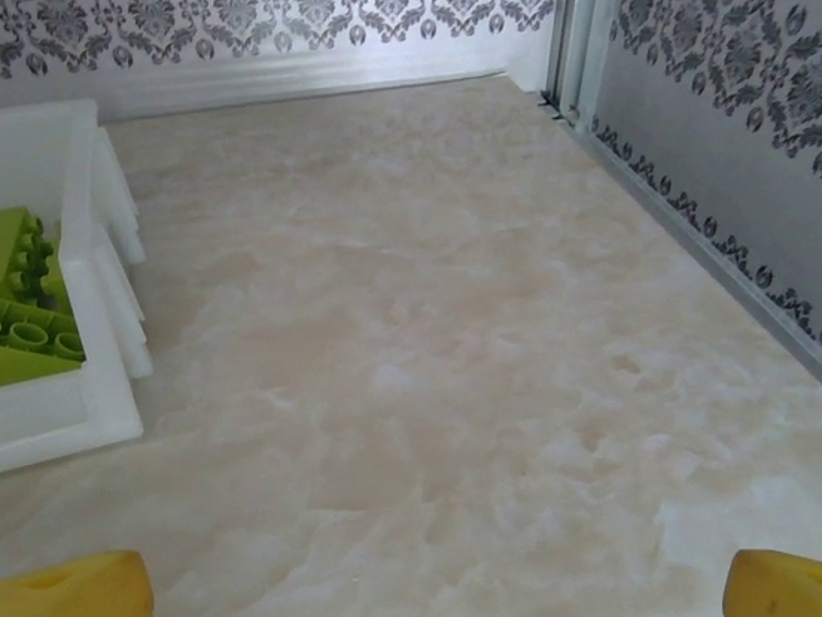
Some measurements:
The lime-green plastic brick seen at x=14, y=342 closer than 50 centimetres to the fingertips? Yes.
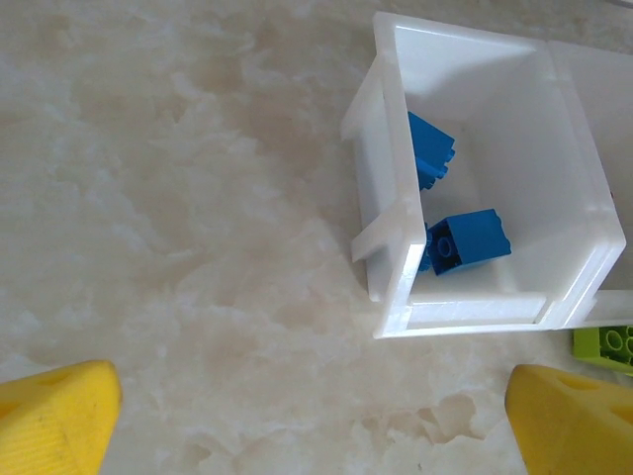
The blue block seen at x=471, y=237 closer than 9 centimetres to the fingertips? No.
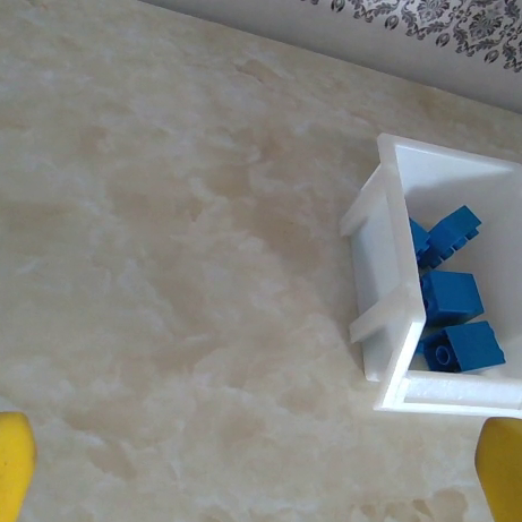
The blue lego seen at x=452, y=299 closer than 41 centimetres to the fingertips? Yes.
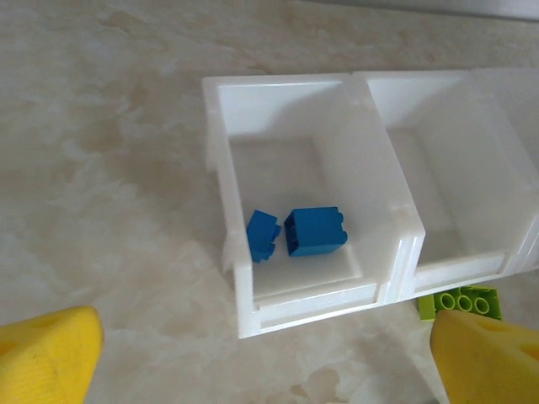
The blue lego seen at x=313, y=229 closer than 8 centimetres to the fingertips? No.
